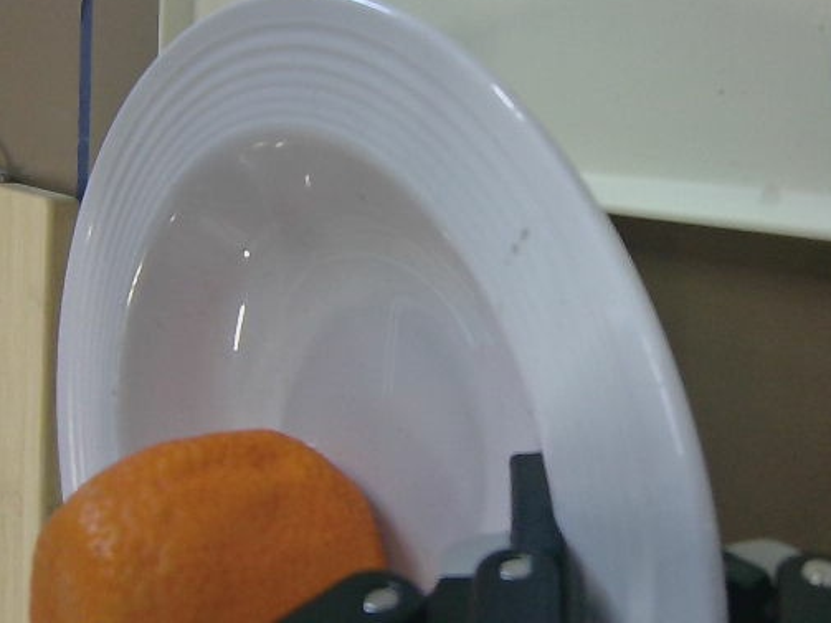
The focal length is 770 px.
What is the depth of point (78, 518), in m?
0.156
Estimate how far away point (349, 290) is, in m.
0.185
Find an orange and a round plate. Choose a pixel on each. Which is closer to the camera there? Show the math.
Orange: at (227, 527), depth ~ 16.1 cm
Round plate: at (337, 247), depth ~ 18.1 cm
Depths: 16.1 < 18.1
Closer to the camera: orange
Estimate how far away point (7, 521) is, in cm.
40.8
